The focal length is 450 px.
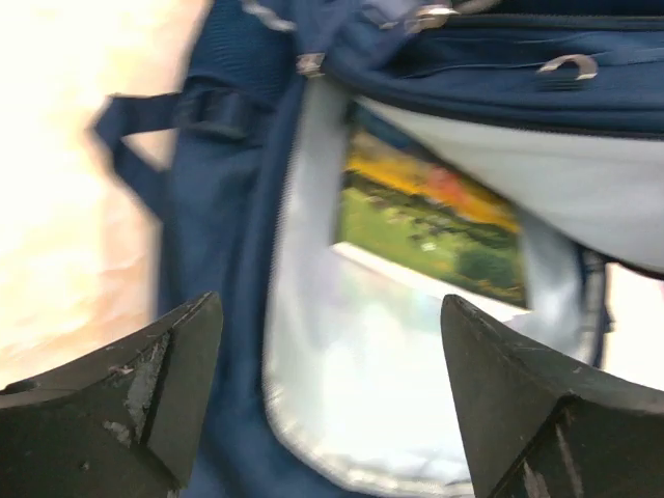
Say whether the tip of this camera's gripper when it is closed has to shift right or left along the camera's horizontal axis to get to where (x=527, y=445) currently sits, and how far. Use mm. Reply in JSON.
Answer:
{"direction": "right", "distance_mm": 38}

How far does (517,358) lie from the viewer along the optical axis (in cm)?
9.1

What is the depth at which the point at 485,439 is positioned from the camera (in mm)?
106

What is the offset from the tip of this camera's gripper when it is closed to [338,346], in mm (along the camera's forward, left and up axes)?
(99, -5, -34)

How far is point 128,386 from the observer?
8.2cm

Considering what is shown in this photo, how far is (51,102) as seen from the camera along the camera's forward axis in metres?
0.267

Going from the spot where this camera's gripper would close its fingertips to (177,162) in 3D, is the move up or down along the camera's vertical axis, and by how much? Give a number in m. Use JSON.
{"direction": "up", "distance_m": 0.063}

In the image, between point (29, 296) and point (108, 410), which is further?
point (29, 296)

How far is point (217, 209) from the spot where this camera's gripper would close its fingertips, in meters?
0.103

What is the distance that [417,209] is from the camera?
11.60 inches

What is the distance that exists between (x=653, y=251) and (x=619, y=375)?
24.5 cm

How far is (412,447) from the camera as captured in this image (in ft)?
0.870

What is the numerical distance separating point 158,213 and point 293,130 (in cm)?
10.1

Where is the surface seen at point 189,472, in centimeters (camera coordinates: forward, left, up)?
(11.8, 3.8, -6.0)

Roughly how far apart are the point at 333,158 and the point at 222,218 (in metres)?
0.082

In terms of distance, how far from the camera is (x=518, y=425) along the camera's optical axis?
0.088 metres

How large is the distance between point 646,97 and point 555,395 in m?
0.180

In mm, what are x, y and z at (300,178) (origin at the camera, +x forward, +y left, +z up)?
(246, 17, 38)

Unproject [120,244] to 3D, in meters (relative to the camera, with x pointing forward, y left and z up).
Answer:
(0.263, 0.125, 0.003)

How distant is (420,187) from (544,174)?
76mm

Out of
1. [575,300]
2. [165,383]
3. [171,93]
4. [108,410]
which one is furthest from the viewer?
[575,300]

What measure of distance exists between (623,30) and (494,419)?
0.238 meters

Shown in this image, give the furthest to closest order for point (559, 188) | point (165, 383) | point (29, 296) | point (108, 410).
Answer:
point (559, 188), point (29, 296), point (165, 383), point (108, 410)

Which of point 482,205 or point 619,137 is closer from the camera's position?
point 619,137

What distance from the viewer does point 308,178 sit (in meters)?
0.251

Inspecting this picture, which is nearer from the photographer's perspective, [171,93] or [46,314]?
[46,314]

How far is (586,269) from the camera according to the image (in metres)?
0.361
